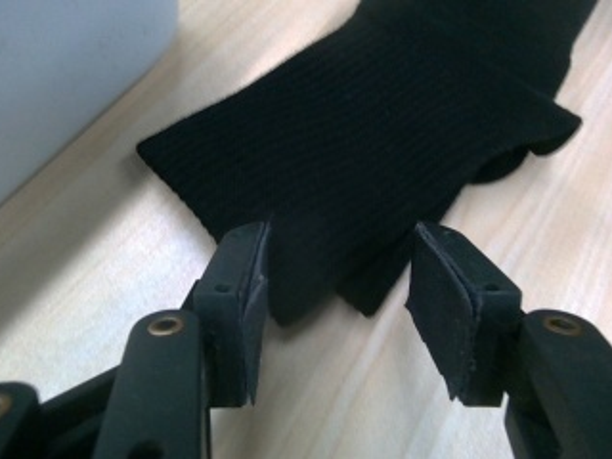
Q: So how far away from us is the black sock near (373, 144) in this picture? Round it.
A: 5 in
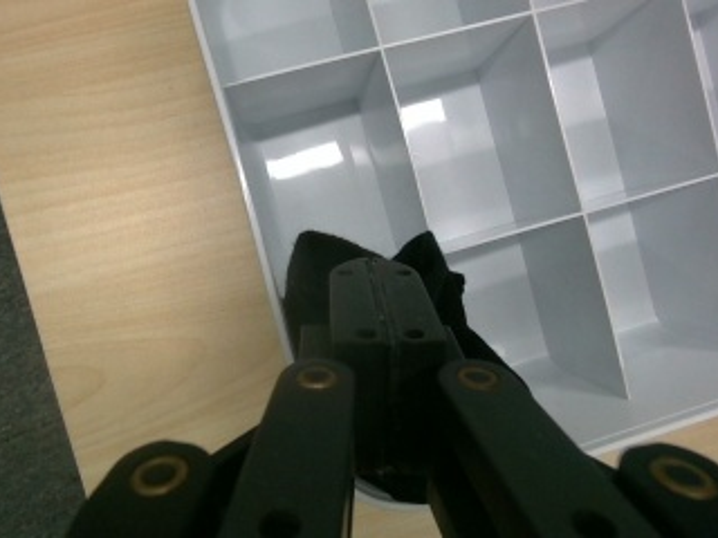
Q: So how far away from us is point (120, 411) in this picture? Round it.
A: 9 in
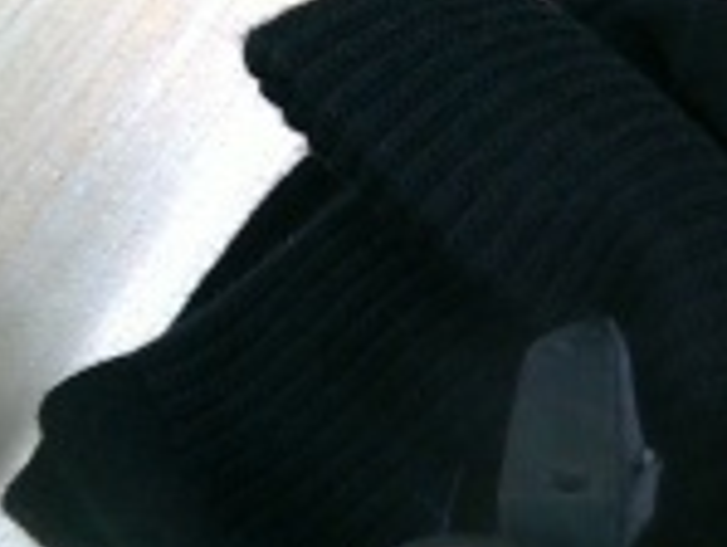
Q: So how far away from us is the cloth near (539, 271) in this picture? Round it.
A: 4 in
